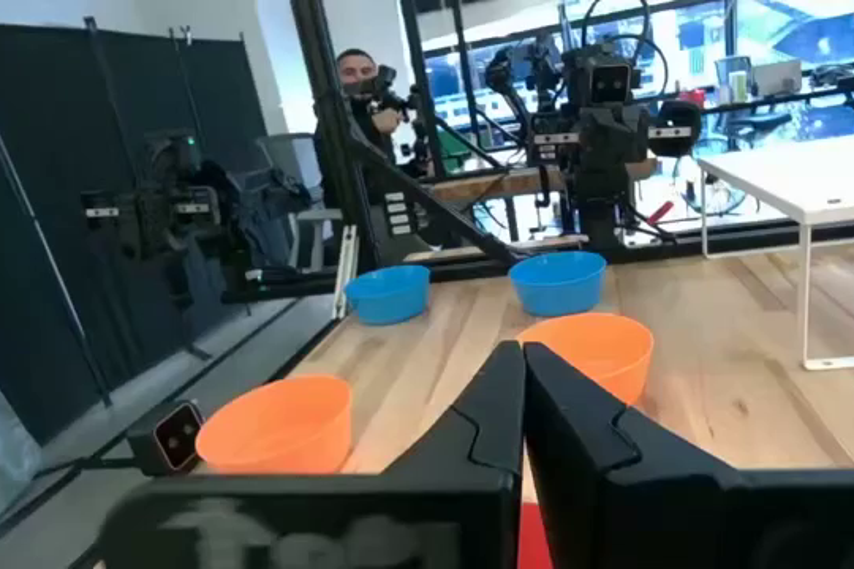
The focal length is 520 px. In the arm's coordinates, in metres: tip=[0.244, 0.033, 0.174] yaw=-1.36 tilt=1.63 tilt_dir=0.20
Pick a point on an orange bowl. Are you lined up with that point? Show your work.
Orange bowl: at (280, 429)
Where the gripper would land if lowered vertically: below the picture
Offset right in the picture ≈ -0.227 m
Offset up in the picture ≈ 0.292 m
Picture right, in the arm's axes = (cos(yaw), sin(yaw)) = (cos(-1.36), sin(-1.36)) = (0.209, -0.978)
Picture up, in the arm's axes = (-sin(yaw), cos(yaw)) = (0.978, 0.209)
Move = offset right × picture right + offset up × picture up = -0.227 × (0.209, -0.978) + 0.292 × (0.978, 0.209) = (0.238, 0.283) m
Target = tip + move = (0.244, 0.033) + (0.238, 0.283) = (0.482, 0.316) m
Length of the move = √(0.238² + 0.283²) = 0.370 m
Lined up (within 0.02 m)? 0.370 ≥ 0.02, so no
